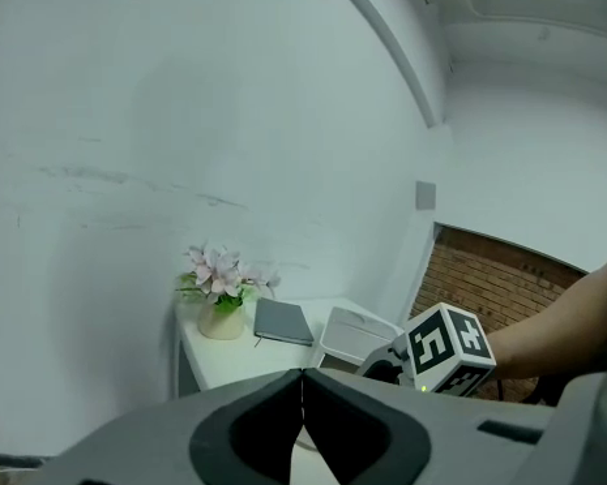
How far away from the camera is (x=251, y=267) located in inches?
16.62

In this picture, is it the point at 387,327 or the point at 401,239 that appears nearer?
the point at 387,327

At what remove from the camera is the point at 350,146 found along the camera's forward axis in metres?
0.787

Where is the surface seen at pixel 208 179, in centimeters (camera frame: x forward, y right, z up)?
(46.2, -23.5, 16.3)

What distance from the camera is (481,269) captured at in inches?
47.42

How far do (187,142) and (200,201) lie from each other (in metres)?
0.145

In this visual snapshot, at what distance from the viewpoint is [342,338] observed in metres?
0.379

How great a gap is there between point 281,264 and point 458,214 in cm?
138.1

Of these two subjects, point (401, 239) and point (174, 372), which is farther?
point (401, 239)

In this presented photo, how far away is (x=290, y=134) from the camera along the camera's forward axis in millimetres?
591

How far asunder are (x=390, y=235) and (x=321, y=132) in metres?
0.838

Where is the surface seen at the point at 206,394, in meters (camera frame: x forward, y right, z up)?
(0.063, -0.041, -0.063)

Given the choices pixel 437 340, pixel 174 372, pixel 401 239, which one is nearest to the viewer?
pixel 437 340

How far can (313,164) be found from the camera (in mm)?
680

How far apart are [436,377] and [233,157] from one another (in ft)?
1.917

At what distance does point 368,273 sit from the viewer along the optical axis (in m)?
1.155

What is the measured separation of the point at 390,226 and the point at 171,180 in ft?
3.850

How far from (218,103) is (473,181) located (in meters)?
1.662

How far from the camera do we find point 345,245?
0.914 metres

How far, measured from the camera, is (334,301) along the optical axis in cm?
88.5

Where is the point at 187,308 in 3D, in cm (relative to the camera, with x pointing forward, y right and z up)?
(44.6, -30.3, -16.4)

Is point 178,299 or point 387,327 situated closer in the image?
point 178,299

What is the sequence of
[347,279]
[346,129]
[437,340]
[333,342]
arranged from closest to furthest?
[437,340], [333,342], [346,129], [347,279]
